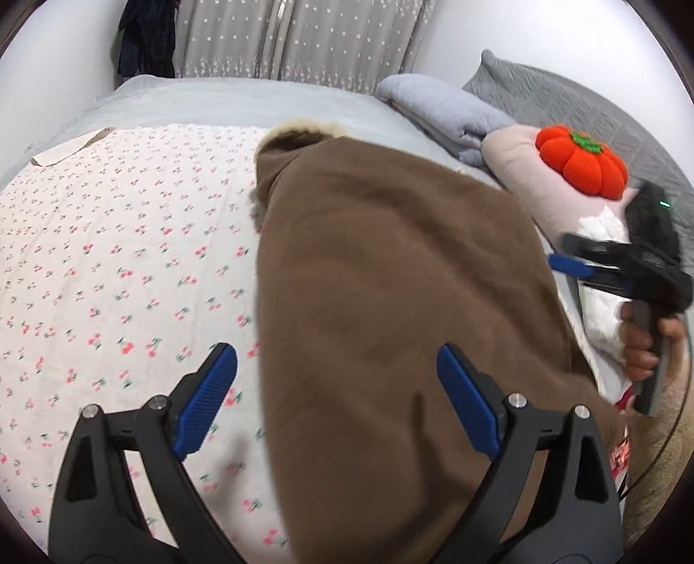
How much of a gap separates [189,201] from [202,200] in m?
0.02

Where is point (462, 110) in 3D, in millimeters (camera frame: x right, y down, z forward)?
(491, -675, 794)

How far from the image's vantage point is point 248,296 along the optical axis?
8.76 inches

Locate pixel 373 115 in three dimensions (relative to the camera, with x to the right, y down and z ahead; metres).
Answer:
(0.155, -0.714, 0.963)

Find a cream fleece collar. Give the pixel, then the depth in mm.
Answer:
(303, 129), 275 mm

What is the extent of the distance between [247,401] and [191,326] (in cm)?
7.5

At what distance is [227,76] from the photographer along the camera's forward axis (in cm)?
150.7

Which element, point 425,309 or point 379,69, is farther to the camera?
point 379,69

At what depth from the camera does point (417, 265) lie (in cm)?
16.8

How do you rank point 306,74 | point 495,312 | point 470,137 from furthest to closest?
point 306,74 > point 470,137 > point 495,312

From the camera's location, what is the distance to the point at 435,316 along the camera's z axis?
0.15 m

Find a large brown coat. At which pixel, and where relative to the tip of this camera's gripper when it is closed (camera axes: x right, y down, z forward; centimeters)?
[390, 303], offset (3.1, -2.3, 2.1)

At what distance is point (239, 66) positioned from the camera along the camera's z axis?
1469 millimetres

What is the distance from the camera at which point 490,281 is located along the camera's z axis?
6.82 inches

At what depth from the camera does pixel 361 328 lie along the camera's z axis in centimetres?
14.2

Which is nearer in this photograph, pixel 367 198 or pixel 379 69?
pixel 367 198

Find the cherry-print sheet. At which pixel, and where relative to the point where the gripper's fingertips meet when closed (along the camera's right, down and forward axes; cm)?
[108, 260], offset (-23.7, -5.9, 7.0)

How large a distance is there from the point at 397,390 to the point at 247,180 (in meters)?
0.34

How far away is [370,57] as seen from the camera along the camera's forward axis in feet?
5.12

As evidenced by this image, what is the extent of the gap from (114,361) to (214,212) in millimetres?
203

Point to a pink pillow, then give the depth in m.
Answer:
[528,182], 0.585 m

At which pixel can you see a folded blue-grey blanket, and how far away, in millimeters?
(442,108), 829 millimeters

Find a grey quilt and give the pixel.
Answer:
(564, 95)
